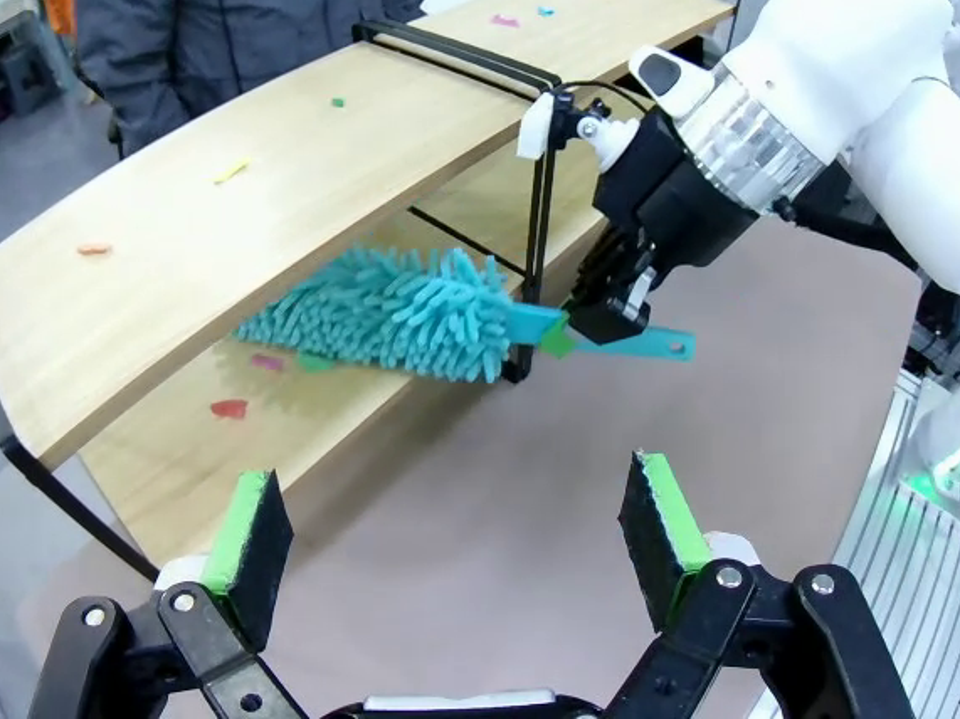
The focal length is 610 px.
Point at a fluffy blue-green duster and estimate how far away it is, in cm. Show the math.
Location: (392, 311)
Opposite edges: (368, 364), (387, 253)
Apparent size = √((387 - 368)² + (364 - 253)²) = 113 px
True size ≈ 8.8 cm
Depth = focal length · true size / apparent size = 610 · 8.8 / 113 = 47.5 cm
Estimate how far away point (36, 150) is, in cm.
265.6
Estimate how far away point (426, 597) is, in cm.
52.0
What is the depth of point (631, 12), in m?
0.569
